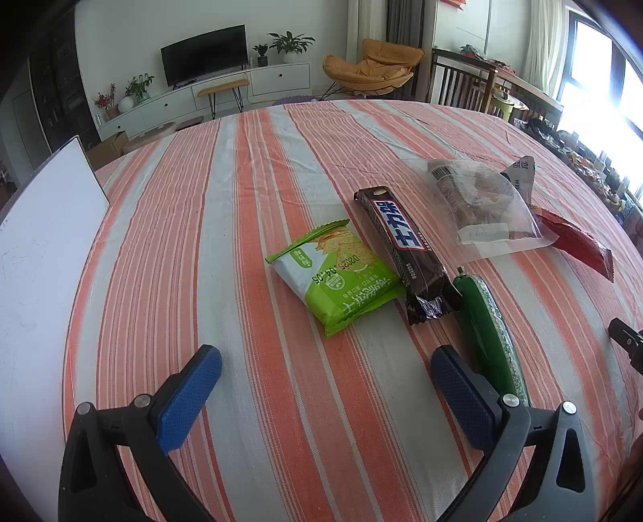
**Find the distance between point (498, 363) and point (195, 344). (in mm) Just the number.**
146

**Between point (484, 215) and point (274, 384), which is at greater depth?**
point (484, 215)

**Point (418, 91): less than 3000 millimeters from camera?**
yep

